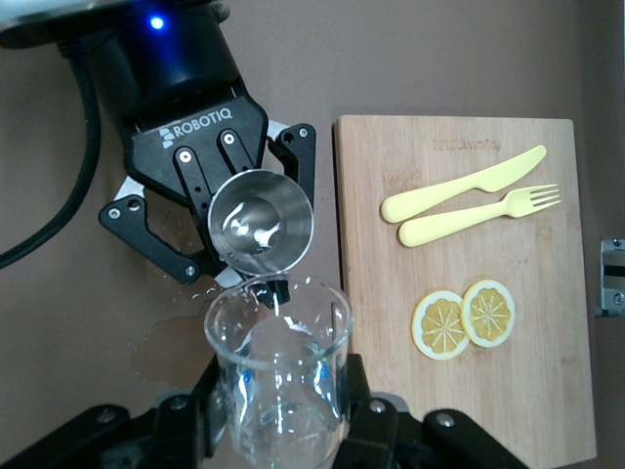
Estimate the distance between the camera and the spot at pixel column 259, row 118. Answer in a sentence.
The camera sees the spot at pixel column 259, row 118 at a depth of 18.6cm.
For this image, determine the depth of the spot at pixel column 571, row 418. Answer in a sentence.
The picture puts the spot at pixel column 571, row 418 at a depth of 35.4cm.
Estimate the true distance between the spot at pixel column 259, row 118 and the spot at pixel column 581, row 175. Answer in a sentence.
The spot at pixel column 259, row 118 and the spot at pixel column 581, row 175 sit about 35.3cm from each other.
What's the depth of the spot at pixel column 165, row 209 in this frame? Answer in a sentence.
The spot at pixel column 165, row 209 sits 29.4cm from the camera.
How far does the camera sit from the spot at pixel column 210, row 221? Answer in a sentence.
The spot at pixel column 210, row 221 lies at roughly 16.4cm from the camera.
